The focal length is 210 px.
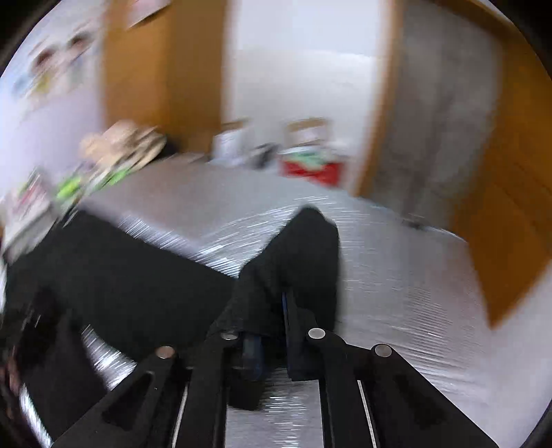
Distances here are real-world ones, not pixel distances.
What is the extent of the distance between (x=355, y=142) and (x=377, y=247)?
3.152 ft

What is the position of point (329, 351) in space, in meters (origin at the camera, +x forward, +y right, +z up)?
(0.068, 0.020, -0.042)

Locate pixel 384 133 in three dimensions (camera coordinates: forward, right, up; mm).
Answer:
(1079, 674, 637)

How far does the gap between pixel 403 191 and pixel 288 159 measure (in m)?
0.908

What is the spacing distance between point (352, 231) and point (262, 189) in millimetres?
207

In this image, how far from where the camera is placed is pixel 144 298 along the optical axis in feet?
0.702

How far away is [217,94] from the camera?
3.675 feet

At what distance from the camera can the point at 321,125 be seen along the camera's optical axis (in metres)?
1.002

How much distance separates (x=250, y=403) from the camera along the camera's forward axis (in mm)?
151

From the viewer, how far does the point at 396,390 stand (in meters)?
0.047

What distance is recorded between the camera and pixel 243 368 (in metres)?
0.068

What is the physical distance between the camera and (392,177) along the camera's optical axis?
4.287 ft

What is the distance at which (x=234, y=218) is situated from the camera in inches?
14.28

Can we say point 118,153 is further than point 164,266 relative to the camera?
Yes

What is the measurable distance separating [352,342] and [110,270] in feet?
1.071

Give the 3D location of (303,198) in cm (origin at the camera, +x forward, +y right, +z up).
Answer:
(43.5, 5.9, 8.0)

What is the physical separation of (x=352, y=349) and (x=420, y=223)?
0.457 meters

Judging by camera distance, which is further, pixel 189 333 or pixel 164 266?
pixel 164 266

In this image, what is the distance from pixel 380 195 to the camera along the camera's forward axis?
55.88 inches

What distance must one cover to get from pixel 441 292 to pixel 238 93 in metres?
1.470

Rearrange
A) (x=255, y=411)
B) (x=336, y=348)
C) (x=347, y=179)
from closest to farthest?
(x=336, y=348)
(x=255, y=411)
(x=347, y=179)

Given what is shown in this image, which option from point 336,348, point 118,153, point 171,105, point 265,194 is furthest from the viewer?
point 171,105

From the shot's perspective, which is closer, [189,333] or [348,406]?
[348,406]
